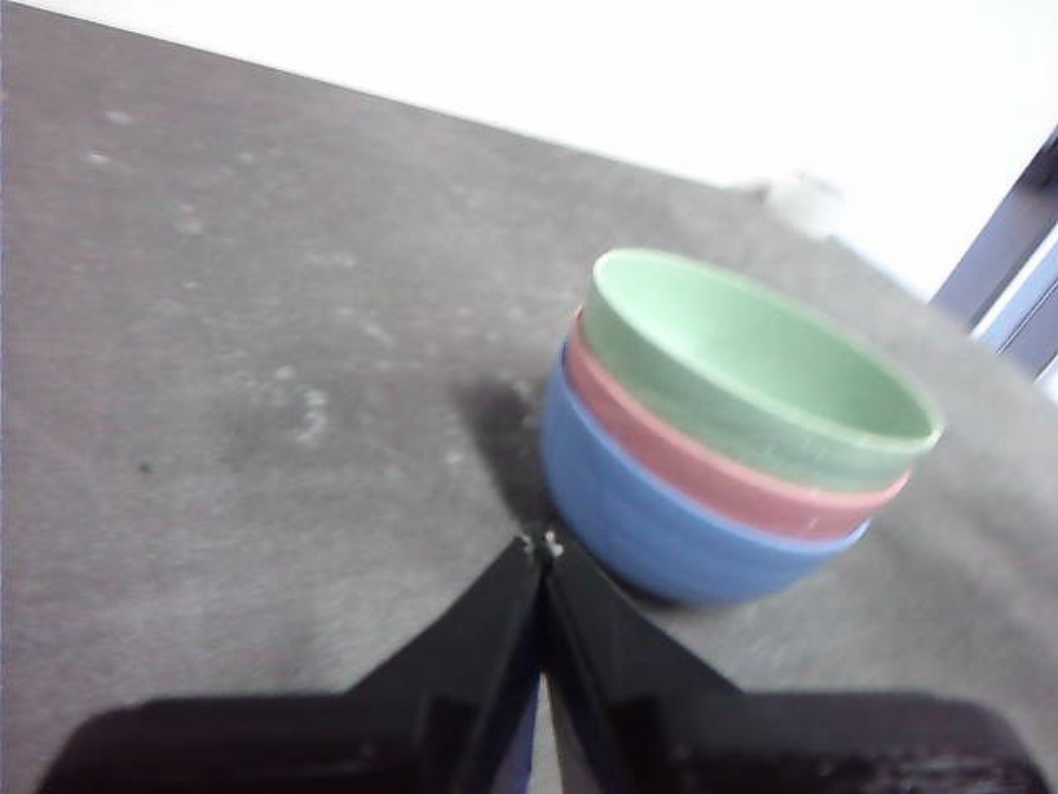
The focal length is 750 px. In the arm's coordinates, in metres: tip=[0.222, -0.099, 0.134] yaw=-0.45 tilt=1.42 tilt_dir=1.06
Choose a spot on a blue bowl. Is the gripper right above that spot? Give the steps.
Blue bowl: at (652, 526)
Where the gripper would land: below the image
Gap right in the image ≈ 0.073 m
Gap up in the image ≈ 0.115 m
Image right, in the arm's axes = (cos(yaw), sin(yaw)) = (cos(-0.45), sin(-0.45)) = (0.900, -0.435)
Image up, in the arm's axes = (-sin(yaw), cos(yaw)) = (0.435, 0.900)
Move = gap right × image right + gap up × image up = 0.073 × (0.900, -0.435) + 0.115 × (0.435, 0.900) = (0.116, 0.072) m
New position = tip + move = (0.222, -0.099) + (0.116, 0.072) = (0.338, -0.027) m
Length of the move = √(0.116² + 0.072²) = 0.137 m
Lined up (within 0.02 m)? 0.137 ≥ 0.02, so no
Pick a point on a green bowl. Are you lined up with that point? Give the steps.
Green bowl: at (754, 368)
Where the gripper would land: below the image
Gap right in the image ≈ 0.132 m
Gap up in the image ≈ 0.234 m
Image right, in the arm's axes = (cos(yaw), sin(yaw)) = (cos(-0.45), sin(-0.45)) = (0.900, -0.435)
Image up, in the arm's axes = (-sin(yaw), cos(yaw)) = (0.435, 0.900)
Move = gap right × image right + gap up × image up = 0.132 × (0.900, -0.435) + 0.234 × (0.435, 0.900) = (0.221, 0.153) m
New position = tip + move = (0.222, -0.099) + (0.221, 0.153) = (0.443, 0.054) m
Length of the move = √(0.221² + 0.153²) = 0.269 m
Lined up (within 0.02 m)? 0.269 ≥ 0.02, so no
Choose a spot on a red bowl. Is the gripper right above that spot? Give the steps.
Red bowl: at (710, 470)
Where the gripper would land: below the image
Gap right in the image ≈ 0.074 m
Gap up in the image ≈ 0.104 m
Image right, in the arm's axes = (cos(yaw), sin(yaw)) = (cos(-0.45), sin(-0.45)) = (0.900, -0.435)
Image up, in the arm's axes = (-sin(yaw), cos(yaw)) = (0.435, 0.900)
Move = gap right × image right + gap up × image up = 0.074 × (0.900, -0.435) + 0.104 × (0.435, 0.900) = (0.112, 0.061) m
New position = tip + move = (0.222, -0.099) + (0.112, 0.061) = (0.334, -0.038) m
Length of the move = √(0.112² + 0.061²) = 0.128 m
Lined up (within 0.02 m)? 0.128 ≥ 0.02, so no
